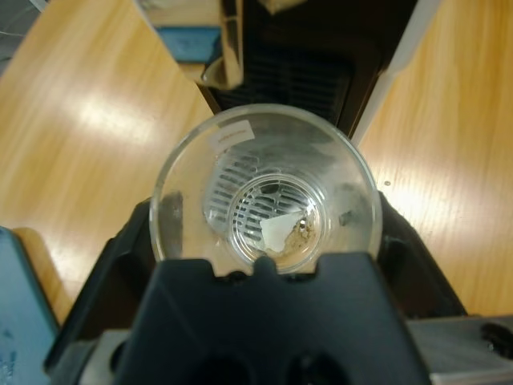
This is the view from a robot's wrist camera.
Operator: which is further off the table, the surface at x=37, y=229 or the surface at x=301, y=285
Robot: The surface at x=301, y=285
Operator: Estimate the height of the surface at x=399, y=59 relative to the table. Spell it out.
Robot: Twelve centimetres
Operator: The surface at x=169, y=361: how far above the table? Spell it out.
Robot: Fourteen centimetres
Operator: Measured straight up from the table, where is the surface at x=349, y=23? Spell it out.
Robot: Thirteen centimetres
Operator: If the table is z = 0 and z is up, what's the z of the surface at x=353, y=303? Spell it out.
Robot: Thirteen centimetres
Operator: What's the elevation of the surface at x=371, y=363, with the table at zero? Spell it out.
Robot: Fourteen centimetres
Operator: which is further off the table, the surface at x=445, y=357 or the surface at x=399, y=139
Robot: The surface at x=445, y=357
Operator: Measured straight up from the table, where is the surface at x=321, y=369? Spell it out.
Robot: Fourteen centimetres
